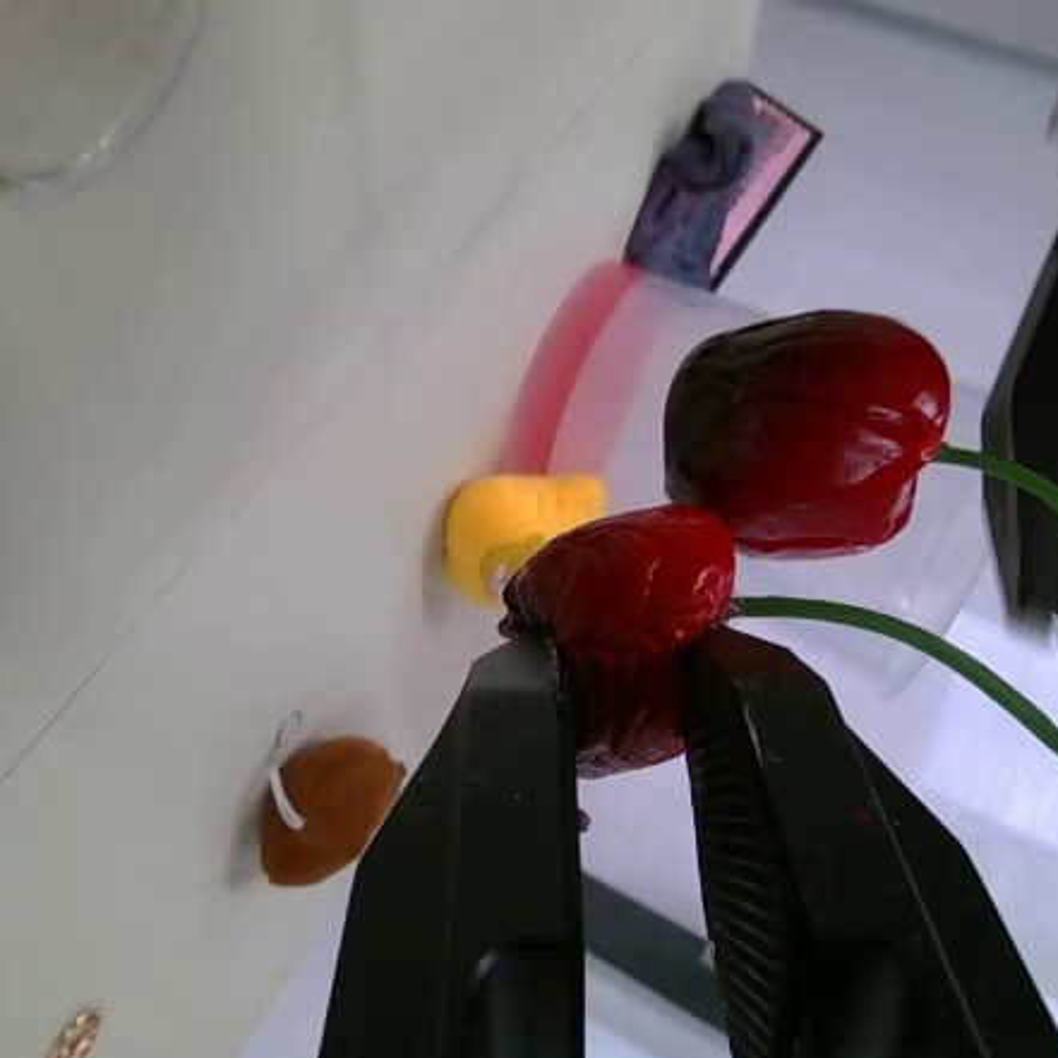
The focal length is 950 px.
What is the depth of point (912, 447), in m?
0.100
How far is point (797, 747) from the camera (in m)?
0.074
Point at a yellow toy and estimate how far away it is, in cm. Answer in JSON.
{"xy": [502, 517], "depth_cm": 49.6}
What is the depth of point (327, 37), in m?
0.266
